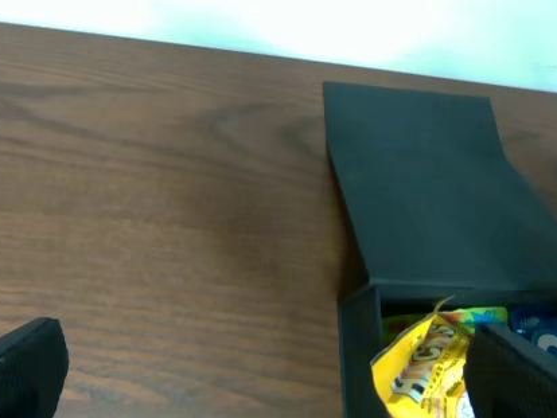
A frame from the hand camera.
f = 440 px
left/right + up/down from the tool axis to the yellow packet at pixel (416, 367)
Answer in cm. right 10.2, down 16.1
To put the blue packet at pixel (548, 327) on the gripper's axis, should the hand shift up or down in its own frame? down
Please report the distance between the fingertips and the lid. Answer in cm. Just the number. 31.8
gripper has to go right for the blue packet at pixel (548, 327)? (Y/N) Y
